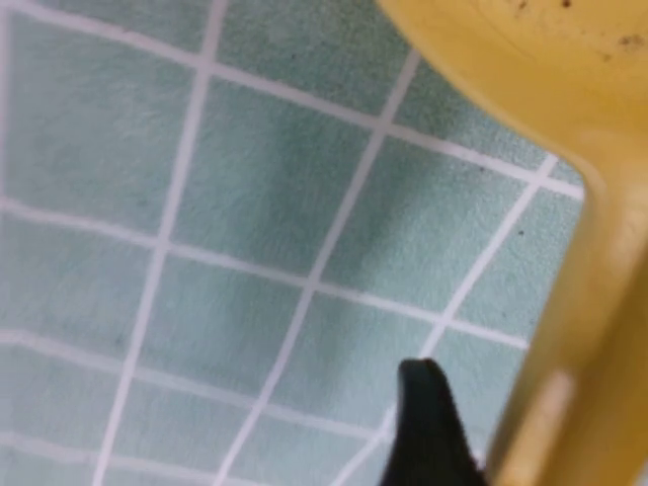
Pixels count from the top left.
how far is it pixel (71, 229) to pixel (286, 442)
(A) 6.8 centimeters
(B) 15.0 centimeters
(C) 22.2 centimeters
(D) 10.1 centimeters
(D) 10.1 centimeters

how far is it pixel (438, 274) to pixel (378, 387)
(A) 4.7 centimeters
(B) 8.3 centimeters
(A) 4.7 centimeters

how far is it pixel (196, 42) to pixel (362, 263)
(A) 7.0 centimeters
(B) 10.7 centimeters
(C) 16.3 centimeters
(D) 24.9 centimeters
(A) 7.0 centimeters

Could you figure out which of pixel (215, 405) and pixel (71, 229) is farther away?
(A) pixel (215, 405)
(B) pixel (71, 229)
(A) pixel (215, 405)

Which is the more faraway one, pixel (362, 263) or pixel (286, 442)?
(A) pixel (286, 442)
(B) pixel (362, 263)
(A) pixel (286, 442)

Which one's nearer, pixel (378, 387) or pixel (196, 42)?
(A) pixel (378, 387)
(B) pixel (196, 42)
(B) pixel (196, 42)

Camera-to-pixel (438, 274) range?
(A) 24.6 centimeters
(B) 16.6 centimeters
(B) 16.6 centimeters

